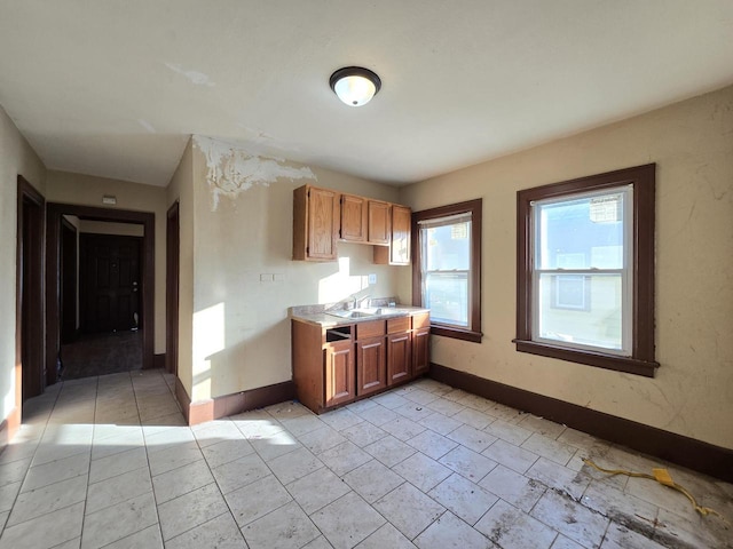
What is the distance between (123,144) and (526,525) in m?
4.23

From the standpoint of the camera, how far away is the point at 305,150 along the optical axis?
3.11 m

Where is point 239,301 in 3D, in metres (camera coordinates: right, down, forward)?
(-1.23, 0.26, 3.04)

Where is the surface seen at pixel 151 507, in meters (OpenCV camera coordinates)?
(-1.23, 1.33, 1.79)

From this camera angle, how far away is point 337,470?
212 centimetres

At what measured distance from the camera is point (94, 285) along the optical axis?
6.40 meters

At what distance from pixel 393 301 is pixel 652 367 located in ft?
8.87

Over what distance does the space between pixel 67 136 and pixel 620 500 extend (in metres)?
4.98

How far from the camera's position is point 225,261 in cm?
295

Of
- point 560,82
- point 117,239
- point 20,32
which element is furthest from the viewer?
point 117,239

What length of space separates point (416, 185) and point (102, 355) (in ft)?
17.8

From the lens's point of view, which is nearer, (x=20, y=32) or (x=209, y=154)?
(x=20, y=32)

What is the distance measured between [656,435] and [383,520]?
2.16 meters

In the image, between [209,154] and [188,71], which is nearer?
[188,71]

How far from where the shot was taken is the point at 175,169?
362 centimetres

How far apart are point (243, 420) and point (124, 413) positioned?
1.17 meters

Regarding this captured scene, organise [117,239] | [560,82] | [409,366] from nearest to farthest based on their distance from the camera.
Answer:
[560,82]
[409,366]
[117,239]

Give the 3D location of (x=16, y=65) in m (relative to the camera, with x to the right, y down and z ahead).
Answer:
(-2.03, -1.21, 1.82)

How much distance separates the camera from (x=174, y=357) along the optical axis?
3955 millimetres

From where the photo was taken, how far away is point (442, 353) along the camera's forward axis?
151 inches

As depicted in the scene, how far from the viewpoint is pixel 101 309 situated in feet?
21.3

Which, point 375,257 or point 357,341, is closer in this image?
point 357,341

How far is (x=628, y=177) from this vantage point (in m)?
2.45
